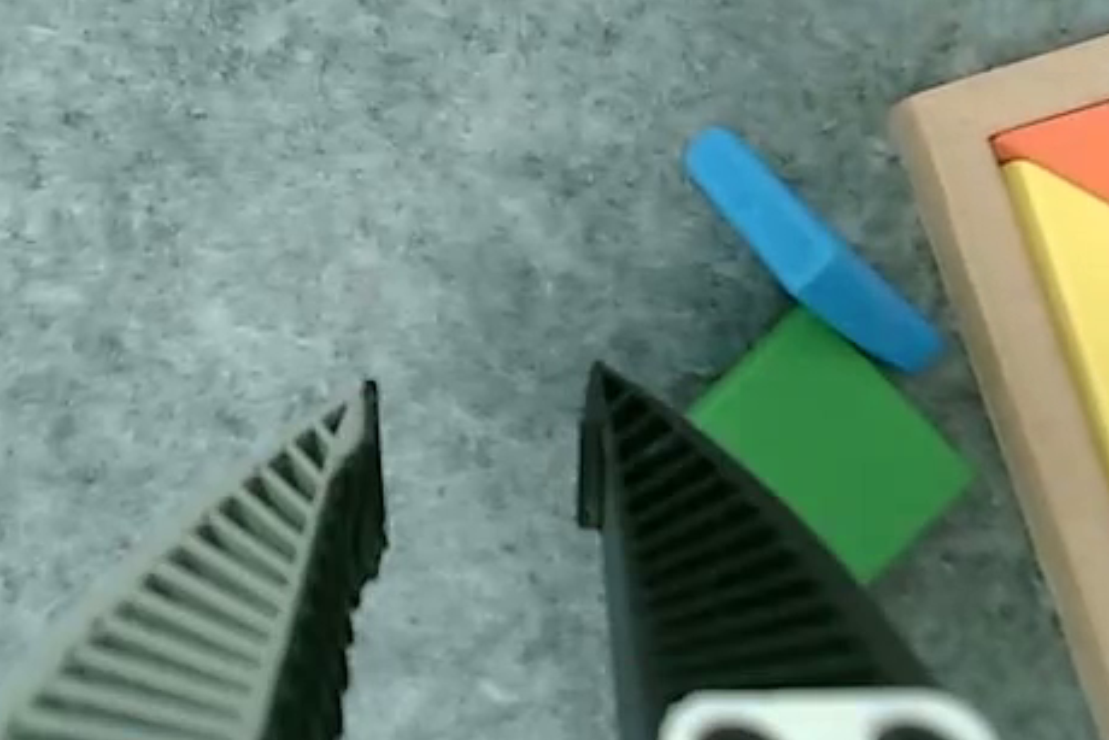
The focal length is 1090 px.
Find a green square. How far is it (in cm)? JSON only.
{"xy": [806, 410], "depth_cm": 15.9}
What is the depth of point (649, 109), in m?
0.175
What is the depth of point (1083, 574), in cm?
16.0
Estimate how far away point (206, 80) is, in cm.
17.2
